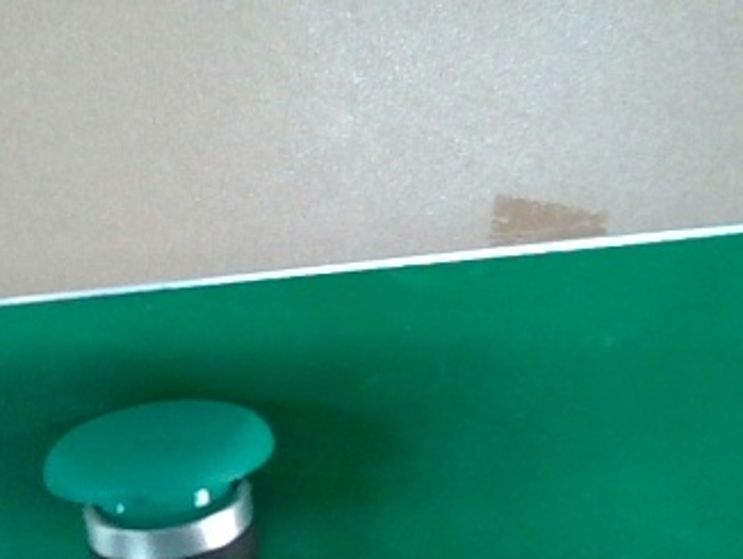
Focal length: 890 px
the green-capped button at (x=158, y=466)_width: 39 mm
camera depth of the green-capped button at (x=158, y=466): 150 mm
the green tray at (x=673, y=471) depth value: 162 mm
